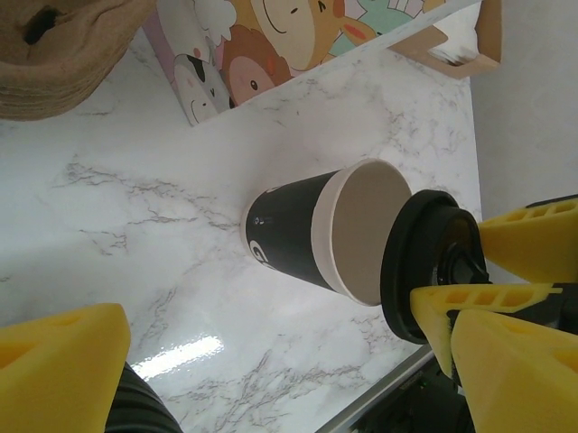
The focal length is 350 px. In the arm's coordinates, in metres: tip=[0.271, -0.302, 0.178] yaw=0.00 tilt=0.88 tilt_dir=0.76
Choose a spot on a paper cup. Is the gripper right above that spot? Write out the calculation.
Paper cup: at (318, 229)
Going straight down, the gripper lands at: (117, 269)
Gap right in the image: about 0.076 m
Gap up in the image: about 0.027 m
Image right, in the arm's axes = (cos(yaw), sin(yaw)) = (cos(0.00), sin(0.00)) = (1.000, 0.000)
Image up, in the arm's axes = (-sin(yaw), cos(yaw)) = (0.000, 1.000)
Move = gap right * image right + gap up * image up = 0.076 * (1.000, 0.000) + 0.027 * (0.000, 1.000) = (0.076, 0.027) m
New position = tip + move = (0.271, -0.302) + (0.076, 0.027) = (0.347, -0.275) m
Distance to move = sqrt(0.076^2 + 0.027^2) = 0.081 m
Lined up (within 0.02 m)? 0.081 >= 0.02, so no
